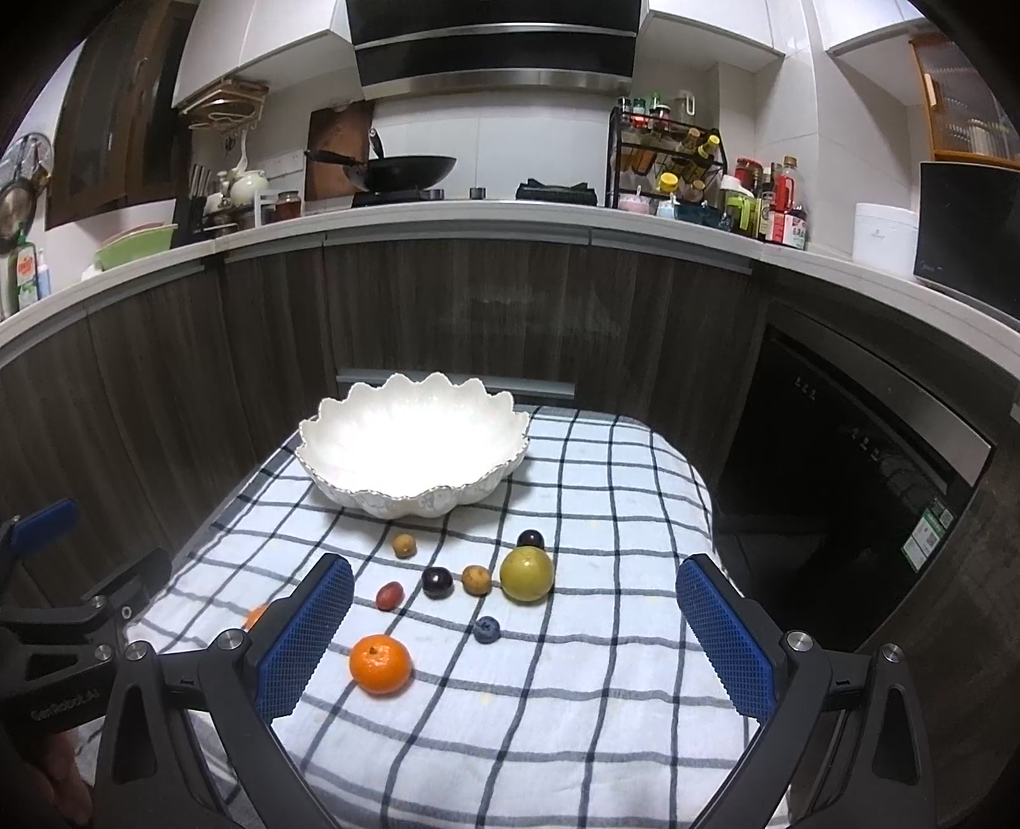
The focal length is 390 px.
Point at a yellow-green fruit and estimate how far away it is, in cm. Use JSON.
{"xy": [526, 571], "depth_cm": 31.4}
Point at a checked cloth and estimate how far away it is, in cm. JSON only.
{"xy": [597, 715], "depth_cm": 22.8}
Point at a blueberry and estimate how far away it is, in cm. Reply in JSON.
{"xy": [486, 629], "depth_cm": 28.7}
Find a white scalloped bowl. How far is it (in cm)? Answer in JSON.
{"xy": [401, 447], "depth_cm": 52.4}
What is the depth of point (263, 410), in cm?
99.7
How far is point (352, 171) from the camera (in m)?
0.815
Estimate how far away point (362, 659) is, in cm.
23.2
